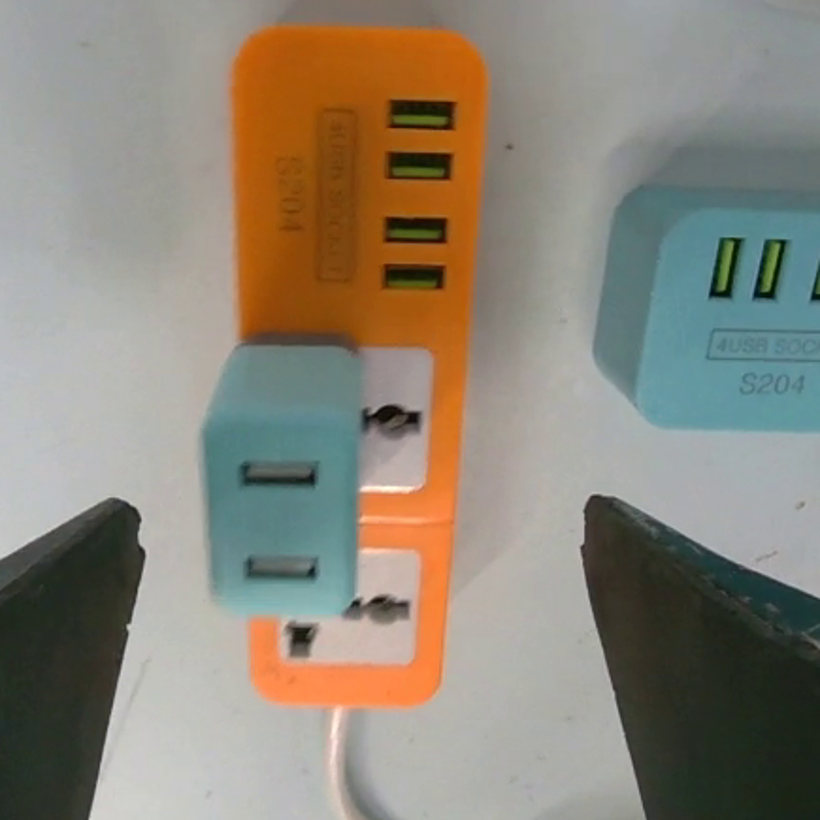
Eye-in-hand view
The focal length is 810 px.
Prompt: From the camera's view, the space between the blue power strip at [813, 313] and the orange power strip at [359, 98] lies on which side of the orange power strip at [359, 98], right or left?
Response: right

Prompt: Asked to hand over the right-hand one of the two as seen in the picture, which would you give, the orange power strip at [359, 98] or the blue power strip at [813, 313]?
Response: the blue power strip

